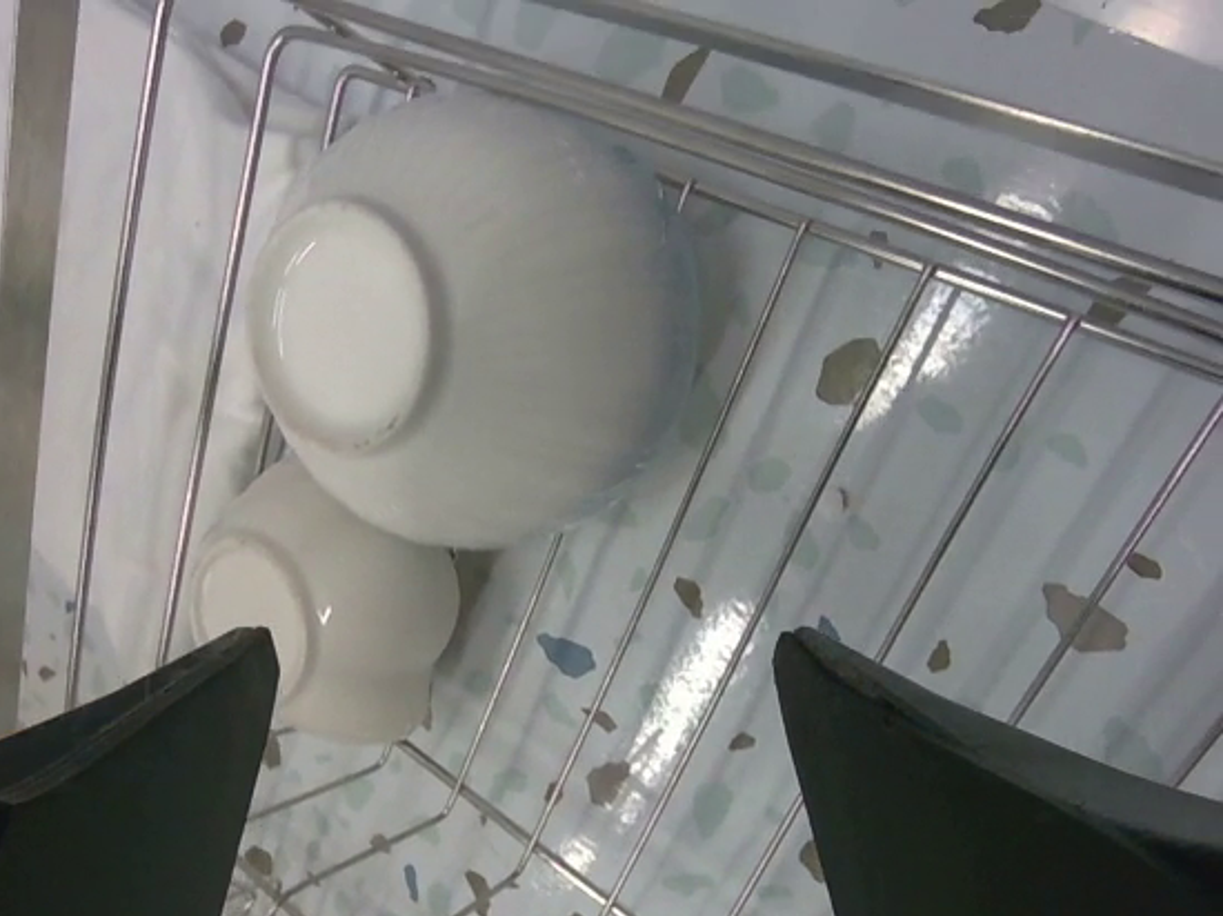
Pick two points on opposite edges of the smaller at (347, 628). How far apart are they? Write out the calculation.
Physical size ≈ 8.1 cm
Edge pixels: (203, 542), (432, 679)
Apparent size = √((432 − 203)² + (679 − 542)²) = 267 px
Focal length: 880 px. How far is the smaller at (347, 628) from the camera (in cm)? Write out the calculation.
Distance from the camera = focal length × physical size ÷ apparent size = 880 × 8.1 ÷ 267 = 26.7 cm
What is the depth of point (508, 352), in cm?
18.2
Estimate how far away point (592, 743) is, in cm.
28.6
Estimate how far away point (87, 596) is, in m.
0.398
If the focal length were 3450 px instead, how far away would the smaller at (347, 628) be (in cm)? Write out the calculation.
Distance from the camera = focal length × physical size ÷ apparent size = 3450 × 8.1 ÷ 267 = 104.7 cm
